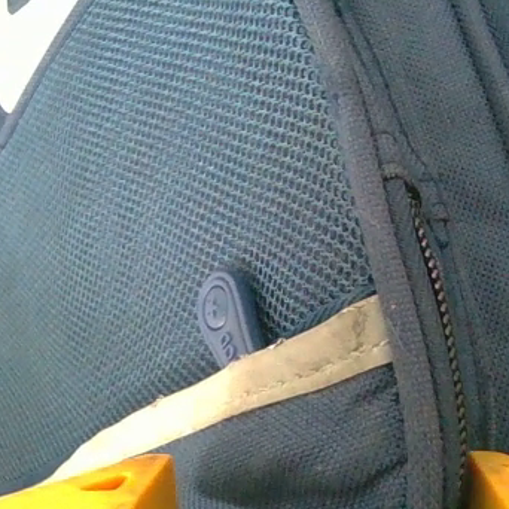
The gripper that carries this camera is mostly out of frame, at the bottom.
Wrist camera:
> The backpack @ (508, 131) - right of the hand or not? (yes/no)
Yes.
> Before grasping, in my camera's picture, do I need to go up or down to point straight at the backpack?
Up.
